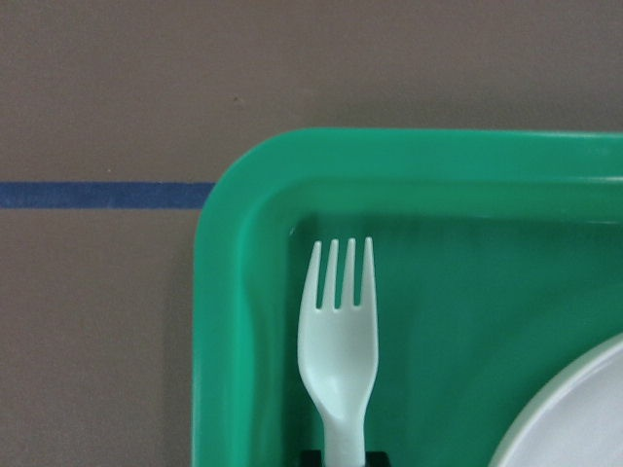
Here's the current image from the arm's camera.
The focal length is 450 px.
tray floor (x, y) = (428, 302)
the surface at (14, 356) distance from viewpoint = 174 millimeters.
